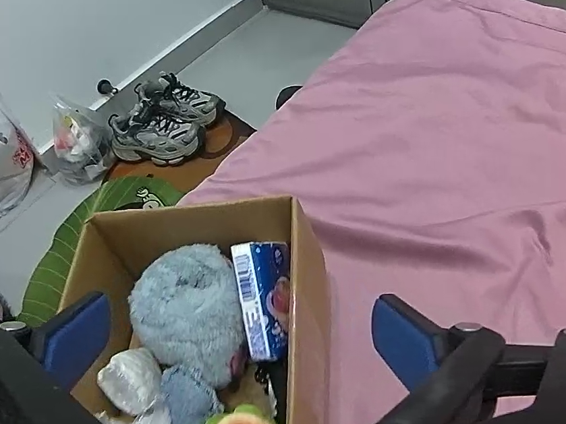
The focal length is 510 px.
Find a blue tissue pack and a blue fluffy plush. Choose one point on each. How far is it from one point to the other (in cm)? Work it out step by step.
Blue tissue pack: pixel (260, 265), depth ≈ 30.0 cm
Blue fluffy plush: pixel (185, 301), depth ≈ 30.8 cm
Difference in the image plane ≈ 5.3 cm
Depth difference = 30.8 − 30.0 = 0.8 cm
Distance = √(difference in the image plane² + depth difference²) = √(5.3² + 0.8²) = 5.4 cm
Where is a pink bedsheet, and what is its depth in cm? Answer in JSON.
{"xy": [519, 168], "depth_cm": 37.2}
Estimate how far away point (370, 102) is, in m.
0.479
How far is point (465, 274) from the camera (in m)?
0.331
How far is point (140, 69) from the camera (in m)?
1.440
